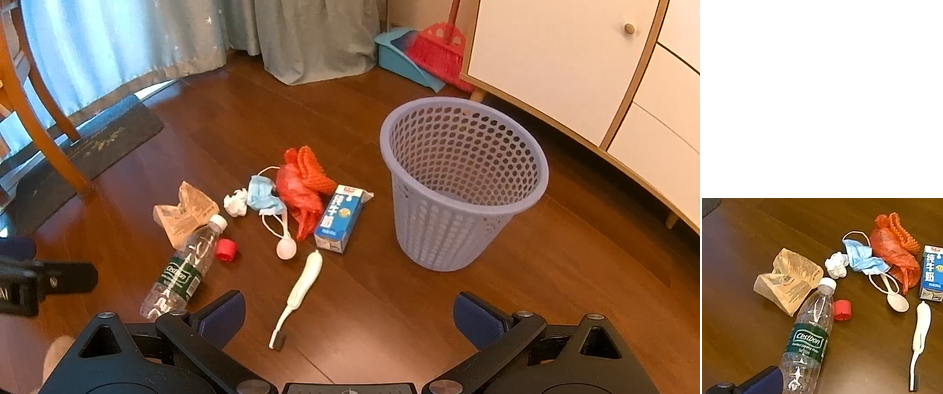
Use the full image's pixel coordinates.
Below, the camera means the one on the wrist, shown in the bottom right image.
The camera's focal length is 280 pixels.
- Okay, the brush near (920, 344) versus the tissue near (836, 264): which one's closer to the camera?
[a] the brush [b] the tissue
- [a] the brush
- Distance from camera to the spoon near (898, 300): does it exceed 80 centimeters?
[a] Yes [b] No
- [b] No
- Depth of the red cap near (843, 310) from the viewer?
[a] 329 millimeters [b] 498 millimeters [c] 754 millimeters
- [b] 498 millimeters
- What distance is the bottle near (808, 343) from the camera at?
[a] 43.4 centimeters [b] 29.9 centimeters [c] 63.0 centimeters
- [a] 43.4 centimeters
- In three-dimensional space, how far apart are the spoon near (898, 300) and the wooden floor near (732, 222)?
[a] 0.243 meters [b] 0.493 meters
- [b] 0.493 meters
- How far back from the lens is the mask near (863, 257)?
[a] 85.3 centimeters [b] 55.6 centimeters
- [b] 55.6 centimeters
